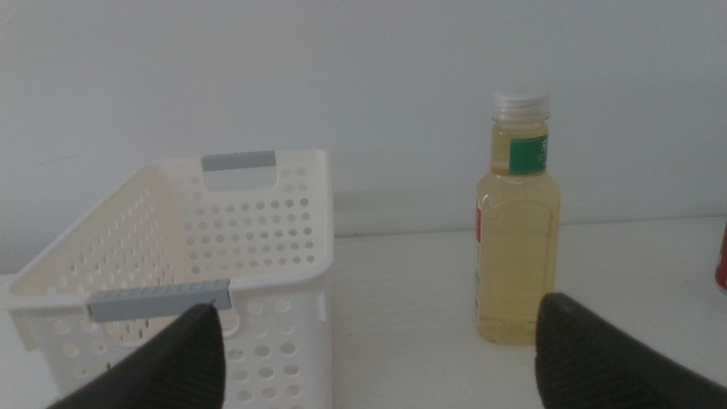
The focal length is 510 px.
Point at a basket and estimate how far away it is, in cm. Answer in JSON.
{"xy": [180, 243], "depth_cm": 51.7}
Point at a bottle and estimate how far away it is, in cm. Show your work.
Location: (518, 192)
Edges: (477, 217), (558, 219)
Span in pixels = √((558 - 477)² + (219 - 217)²) = 81 px
Actual span ≈ 5.7 cm
Distance = focal length · actual span / span in pixels = 510 · 5.7 / 81 = 35.9 cm
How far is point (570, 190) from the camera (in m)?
0.630
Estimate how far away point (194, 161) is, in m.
0.492
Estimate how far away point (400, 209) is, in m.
0.640
